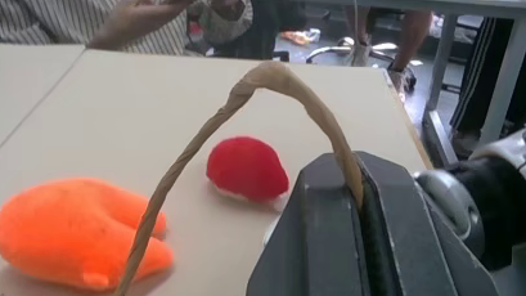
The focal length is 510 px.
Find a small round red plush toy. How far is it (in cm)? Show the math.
Pixel: (244, 167)
Edge pixels: (241, 195), (259, 140)
Size in pixels = √((259 − 241)² + (195 − 140)²) = 58 px
Physical size ≈ 5.0 cm
Depth = focal length × physical size ÷ size in pixels = 510 × 5.0 ÷ 58 = 44.0 cm
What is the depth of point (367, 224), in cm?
7.3
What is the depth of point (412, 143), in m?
0.555
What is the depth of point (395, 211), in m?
0.071
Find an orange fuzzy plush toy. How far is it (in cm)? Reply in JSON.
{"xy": [64, 232], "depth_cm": 32.7}
